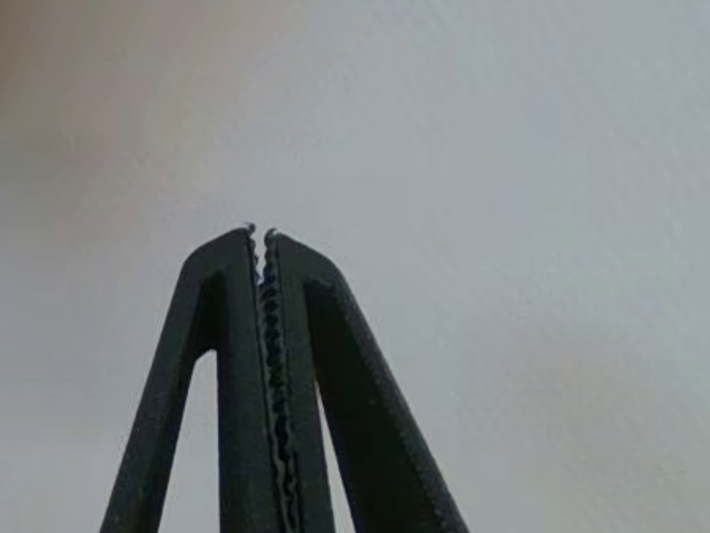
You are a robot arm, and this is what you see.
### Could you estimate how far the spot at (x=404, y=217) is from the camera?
20.2 centimeters.

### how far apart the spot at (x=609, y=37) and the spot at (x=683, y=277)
4.1 centimeters.

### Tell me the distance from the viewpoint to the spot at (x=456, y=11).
18.9 centimeters.

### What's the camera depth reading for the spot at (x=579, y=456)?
19.5 centimeters.

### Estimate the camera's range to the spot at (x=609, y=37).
17.8 centimeters.

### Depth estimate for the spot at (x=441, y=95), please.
19.4 centimeters.

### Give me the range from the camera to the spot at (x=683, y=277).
18.1 centimeters.

